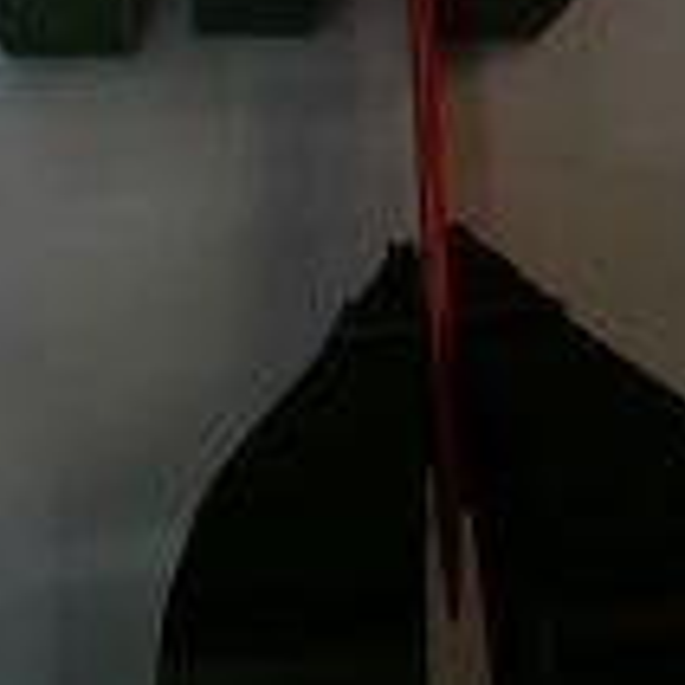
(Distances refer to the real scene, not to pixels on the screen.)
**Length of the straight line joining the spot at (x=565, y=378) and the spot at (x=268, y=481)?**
3.1 cm

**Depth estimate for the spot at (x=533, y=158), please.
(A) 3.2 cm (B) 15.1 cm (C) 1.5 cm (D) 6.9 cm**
B

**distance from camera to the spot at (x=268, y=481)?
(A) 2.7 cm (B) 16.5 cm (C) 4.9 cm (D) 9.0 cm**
D

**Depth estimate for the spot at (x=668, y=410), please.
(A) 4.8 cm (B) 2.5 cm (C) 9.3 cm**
C

